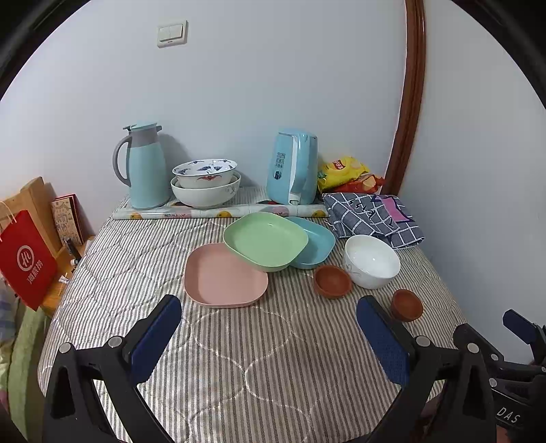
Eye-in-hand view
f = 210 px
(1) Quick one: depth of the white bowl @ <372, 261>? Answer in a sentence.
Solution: The white bowl @ <372, 261> has a depth from the camera of 407 millimeters.
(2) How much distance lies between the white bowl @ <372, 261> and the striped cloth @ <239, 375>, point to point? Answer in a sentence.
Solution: The white bowl @ <372, 261> and the striped cloth @ <239, 375> sit about 337 millimeters from each other.
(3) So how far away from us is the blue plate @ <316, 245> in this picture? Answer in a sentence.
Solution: The distance from the camera to the blue plate @ <316, 245> is 459 millimeters.
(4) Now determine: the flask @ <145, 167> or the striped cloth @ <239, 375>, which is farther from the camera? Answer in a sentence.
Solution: As for the flask @ <145, 167> and the striped cloth @ <239, 375>, the farther away is the flask.
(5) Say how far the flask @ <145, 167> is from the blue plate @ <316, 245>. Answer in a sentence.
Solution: The blue plate @ <316, 245> lies at a distance from the flask @ <145, 167> of about 481 millimeters.
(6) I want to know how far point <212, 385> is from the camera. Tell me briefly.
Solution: The camera's distance to point <212, 385> comes out to 224 millimeters.
